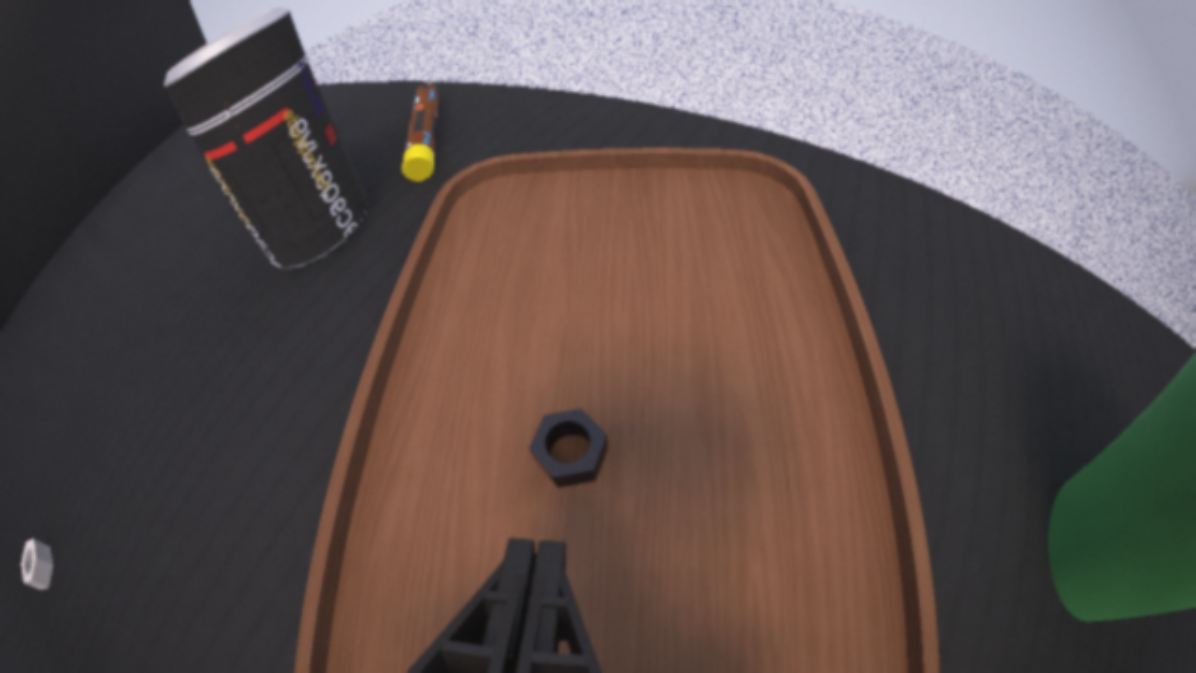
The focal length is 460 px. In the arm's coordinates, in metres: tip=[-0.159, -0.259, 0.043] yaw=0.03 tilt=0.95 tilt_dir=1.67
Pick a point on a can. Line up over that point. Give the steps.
Can: pixel (270, 139)
Going straight down, the gripper lands at: (566, 576)
Gap right in the picture ≈ -0.130 m
Gap up in the picture ≈ 0.135 m
Picture right, in the arm's axes = (cos(yaw), sin(yaw)) = (cos(0.03), sin(0.03)) = (1.000, 0.030)
Picture up, in the arm's axes = (-sin(yaw), cos(yaw)) = (-0.030, 1.000)
Move = gap right × picture right + gap up × picture up = -0.130 × (1.000, 0.030) + 0.135 × (-0.030, 1.000) = (-0.134, 0.131) m
Goal = tip + move = (-0.159, -0.259) + (-0.134, 0.131) = (-0.293, -0.128) m
Distance to move = √((-0.134)² + 0.131²) = 0.187 m
Already lined up (within 0.02 m)? 0.187 ≥ 0.02, so no
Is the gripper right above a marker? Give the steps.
Marker: pixel (421, 135)
Going straight down, the gripper lands at: (566, 576)
Gap right in the picture ≈ -0.102 m
Gap up in the picture ≈ 0.216 m
Picture right, in the arm's axes = (cos(yaw), sin(yaw)) = (cos(0.03), sin(0.03)) = (1.000, 0.030)
Picture up, in the arm's axes = (-sin(yaw), cos(yaw)) = (-0.030, 1.000)
Move = gap right × picture right + gap up × picture up = -0.102 × (1.000, 0.030) + 0.216 × (-0.030, 1.000) = (-0.108, 0.213) m
Goal = tip + move = (-0.159, -0.259) + (-0.108, 0.213) = (-0.267, -0.046) m
Distance to move = √((-0.108)² + 0.213²) = 0.239 m
Lined up (within 0.02 m)? 0.239 ≥ 0.02, so no
